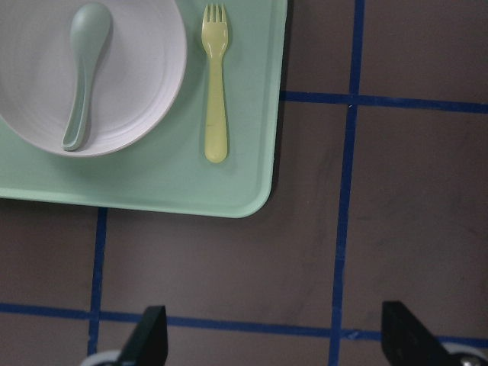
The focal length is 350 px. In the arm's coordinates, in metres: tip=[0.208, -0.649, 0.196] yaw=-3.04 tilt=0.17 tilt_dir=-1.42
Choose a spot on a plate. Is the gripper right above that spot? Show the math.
Plate: at (146, 69)
Going straight down, the gripper lands at: (261, 254)
Offset right in the picture ≈ -0.109 m
Offset up in the picture ≈ 0.186 m
Picture right, in the arm's axes = (cos(yaw), sin(yaw)) = (cos(-3.04), sin(-3.04)) = (-0.995, -0.101)
Picture up, in the arm's axes = (-sin(yaw), cos(yaw)) = (0.101, -0.995)
Move = offset right · picture right + offset up · picture up = -0.109 · (-0.995, -0.101) + 0.186 · (0.101, -0.995) = (0.127, -0.174) m
Goal = tip + move = (0.208, -0.649) + (0.127, -0.174) = (0.335, -0.823) m
Length of the move = √(0.127² + (-0.174)²) = 0.215 m
Lined up (within 0.02 m)? 0.215 ≥ 0.02, so no
